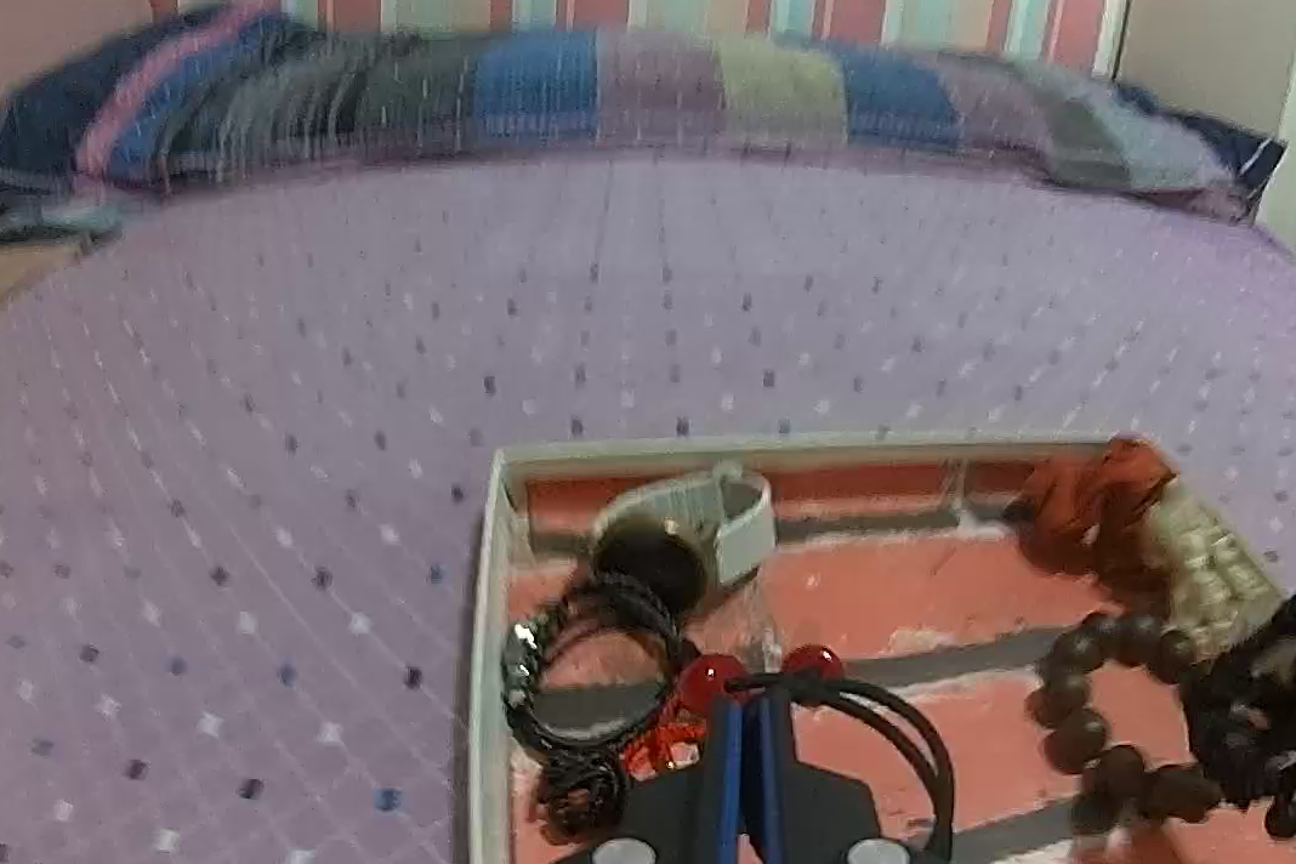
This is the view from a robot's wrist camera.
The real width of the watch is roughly 7.0 centimetres.
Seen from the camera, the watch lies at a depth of 25.9 centimetres.
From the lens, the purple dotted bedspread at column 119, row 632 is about 23.5 centimetres away.
